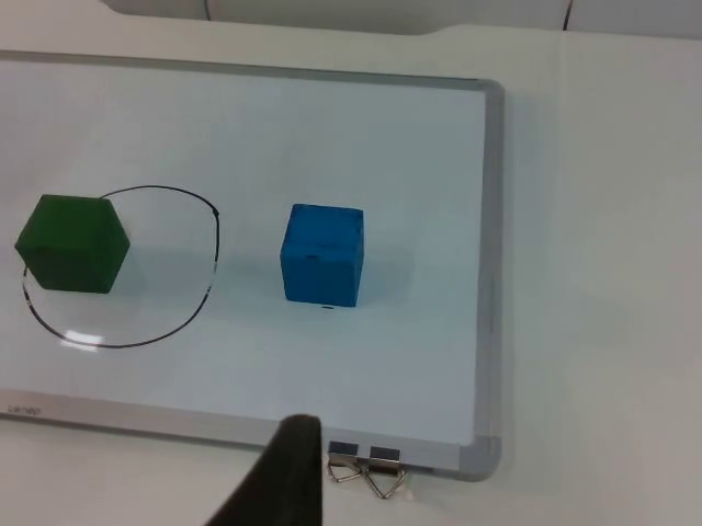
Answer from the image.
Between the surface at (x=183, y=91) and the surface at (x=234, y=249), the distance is 21 cm.
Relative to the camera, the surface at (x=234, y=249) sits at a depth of 50 cm.
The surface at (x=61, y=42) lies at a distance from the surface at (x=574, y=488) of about 65 cm.
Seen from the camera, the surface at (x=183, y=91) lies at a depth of 63 cm.
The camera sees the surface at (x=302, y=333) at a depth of 45 cm.
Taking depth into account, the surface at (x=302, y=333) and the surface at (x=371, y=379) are 6 cm apart.
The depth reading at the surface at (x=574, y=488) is 38 cm.
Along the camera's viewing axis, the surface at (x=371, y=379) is 43 cm out.
